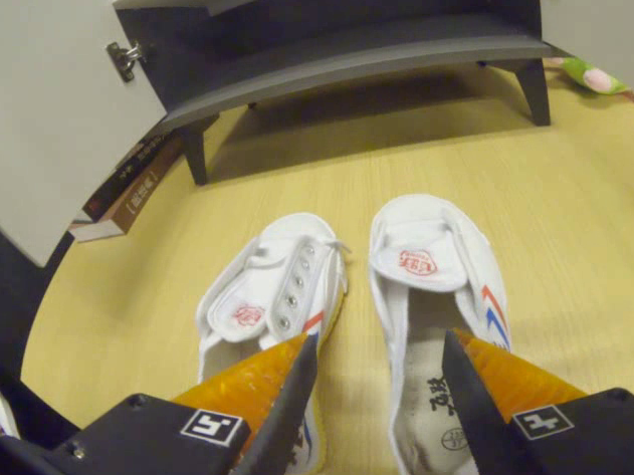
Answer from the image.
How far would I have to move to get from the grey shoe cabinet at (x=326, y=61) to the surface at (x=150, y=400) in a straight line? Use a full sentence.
distance from the grey shoe cabinet at (x=326, y=61) to the surface at (x=150, y=400) is roughly 35.3 cm
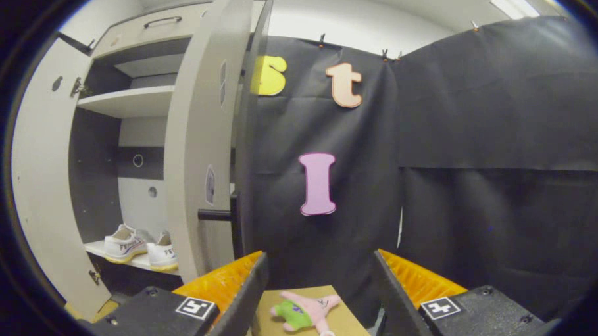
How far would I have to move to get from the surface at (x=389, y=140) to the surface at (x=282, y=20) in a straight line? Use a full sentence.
distance from the surface at (x=389, y=140) to the surface at (x=282, y=20) is roughly 101.4 cm
